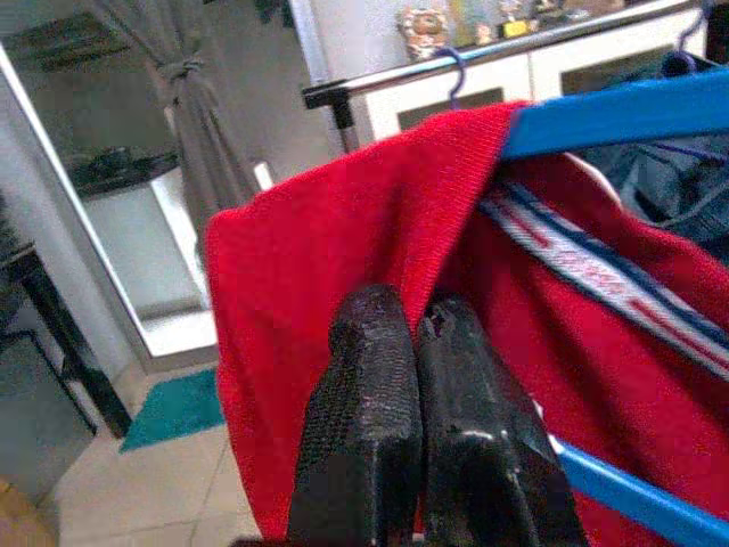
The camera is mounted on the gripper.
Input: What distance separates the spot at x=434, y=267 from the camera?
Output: about 8.7 cm
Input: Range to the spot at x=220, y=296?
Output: about 13.1 cm
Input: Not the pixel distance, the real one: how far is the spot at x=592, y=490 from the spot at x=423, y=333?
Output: about 5.4 cm
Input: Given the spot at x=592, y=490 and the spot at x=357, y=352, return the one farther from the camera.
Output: the spot at x=592, y=490
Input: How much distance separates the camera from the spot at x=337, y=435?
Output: about 6.0 cm
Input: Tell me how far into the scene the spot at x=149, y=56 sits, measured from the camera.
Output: about 115.3 cm
